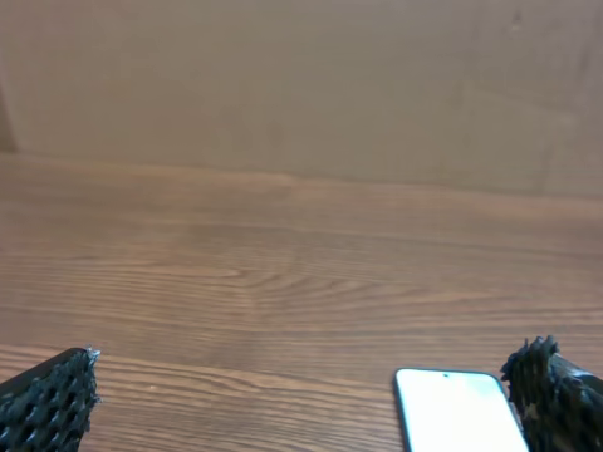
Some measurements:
### What about the phone @ [457, 416], within 6 inches of the jaw tips? Return a boolean.
false

